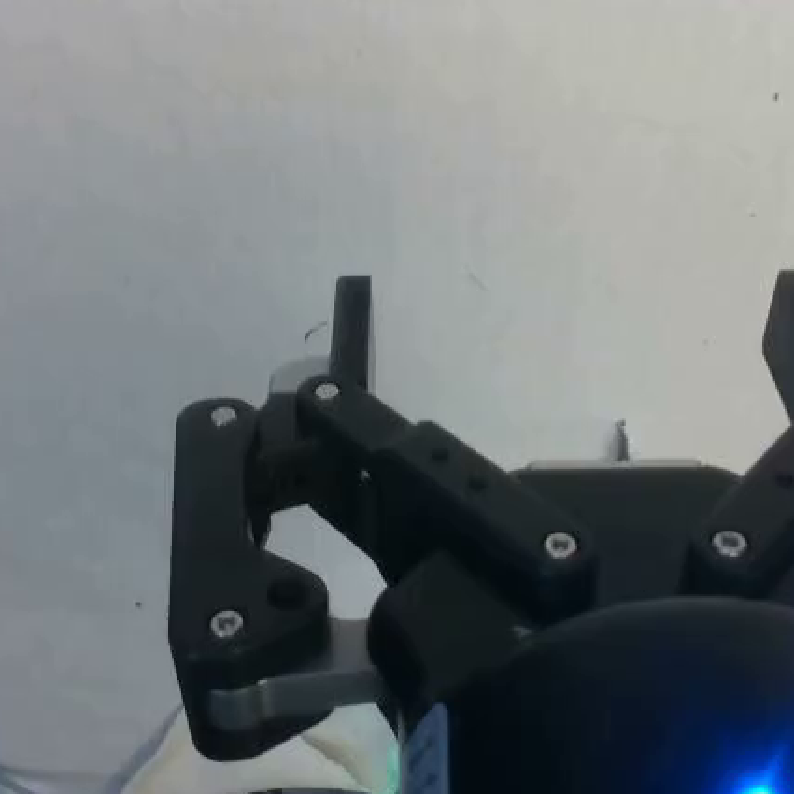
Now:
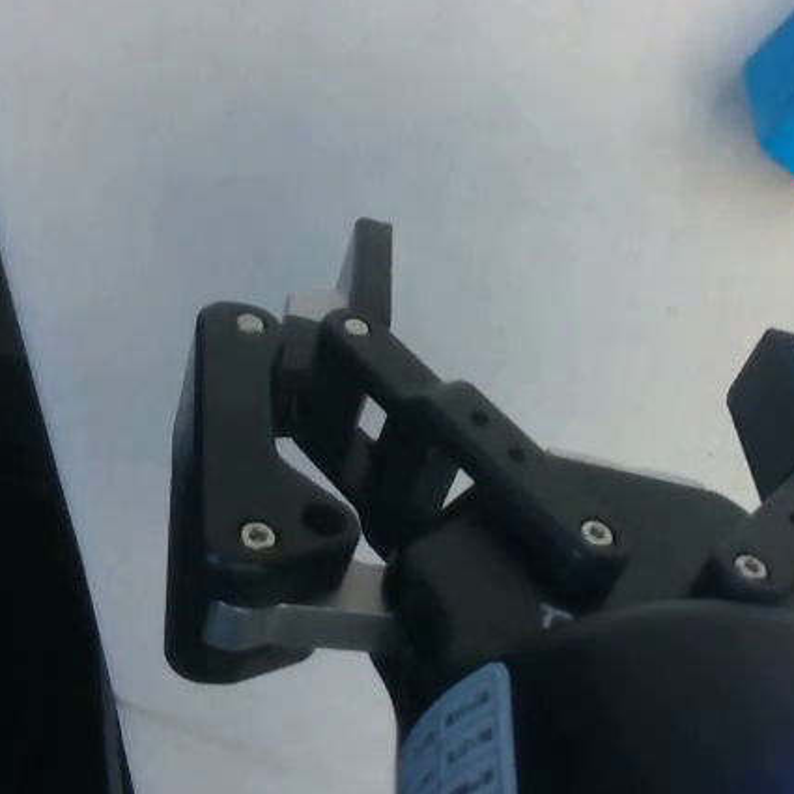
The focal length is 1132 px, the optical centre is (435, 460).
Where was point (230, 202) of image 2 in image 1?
out of view
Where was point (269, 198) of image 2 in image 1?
out of view
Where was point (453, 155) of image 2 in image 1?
out of view
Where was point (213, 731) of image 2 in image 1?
out of view
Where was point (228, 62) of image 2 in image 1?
out of view
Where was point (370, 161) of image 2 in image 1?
out of view
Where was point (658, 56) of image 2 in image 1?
out of view
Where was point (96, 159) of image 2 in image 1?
out of view
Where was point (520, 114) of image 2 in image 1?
out of view
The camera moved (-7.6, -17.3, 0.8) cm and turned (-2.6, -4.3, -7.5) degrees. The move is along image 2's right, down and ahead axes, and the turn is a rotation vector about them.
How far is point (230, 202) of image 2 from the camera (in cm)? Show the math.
Same point in image 1: out of view, so can't triangulate
Depth ≈ 37.1 cm
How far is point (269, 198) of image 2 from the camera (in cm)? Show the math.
Same point in image 1: out of view, so can't triangulate
Depth ≈ 36.8 cm
